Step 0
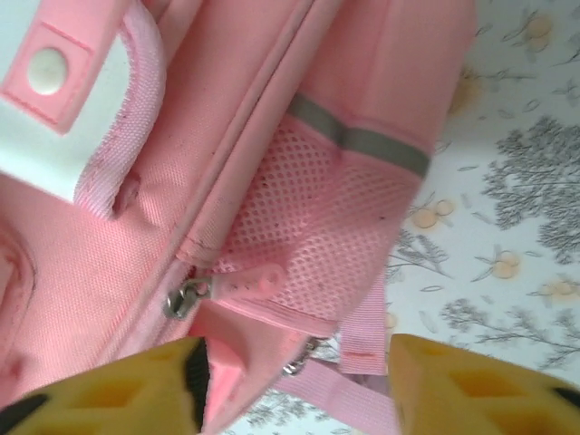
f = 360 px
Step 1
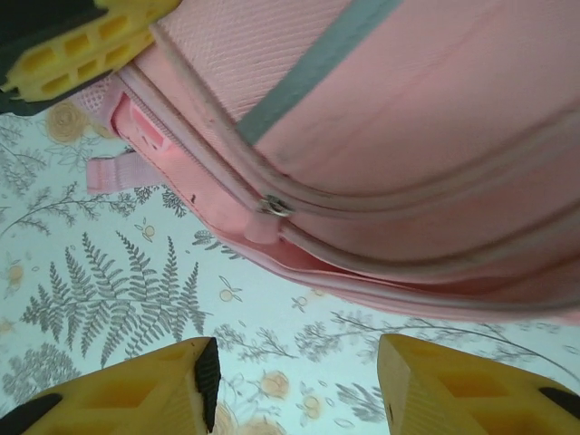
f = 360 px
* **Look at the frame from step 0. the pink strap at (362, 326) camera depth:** 19.9 cm
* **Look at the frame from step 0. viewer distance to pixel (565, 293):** 17.8 cm
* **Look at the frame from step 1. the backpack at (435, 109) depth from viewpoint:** 9.9 cm
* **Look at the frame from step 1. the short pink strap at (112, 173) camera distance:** 26.1 cm
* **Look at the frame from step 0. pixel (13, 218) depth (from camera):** 10.7 cm
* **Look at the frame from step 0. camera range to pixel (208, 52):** 10.7 cm
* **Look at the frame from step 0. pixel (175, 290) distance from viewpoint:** 11.5 cm
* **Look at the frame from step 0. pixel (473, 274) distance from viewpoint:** 18.6 cm
